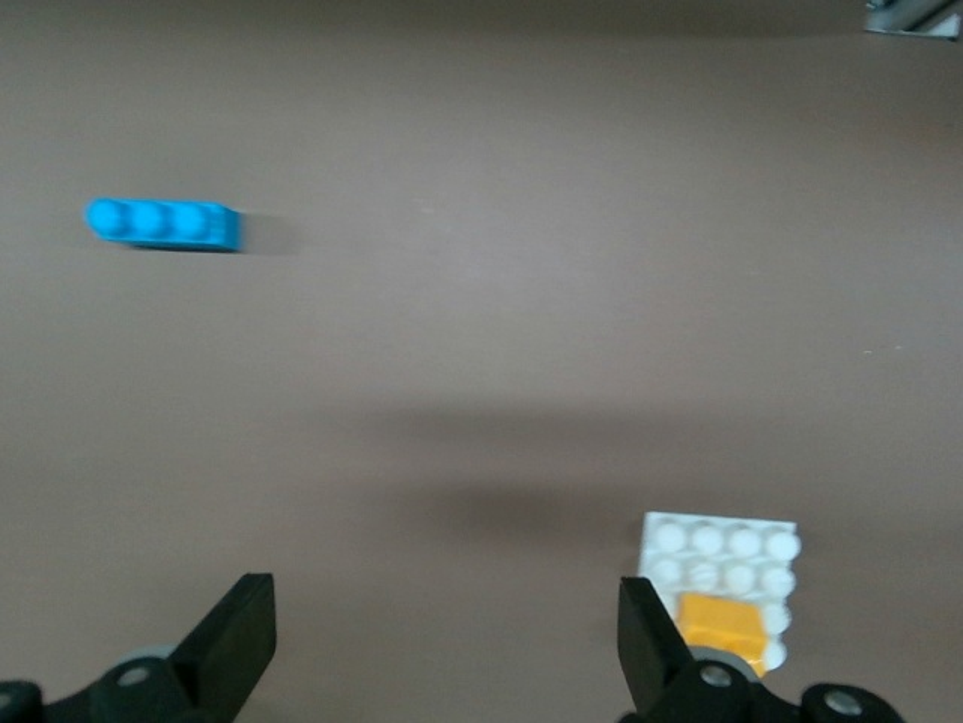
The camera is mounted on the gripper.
Judging by the image, how wide do you think the blue brick @ (139, 222) is? (Unit: m)
Answer:
0.035 meters
How far into the scene is the yellow block @ (719, 624), counting from the camera? (Unit: m)
Answer:
0.459 meters
distance from camera to the blue brick @ (139, 222)? (Unit: m)
Answer:
0.440 meters
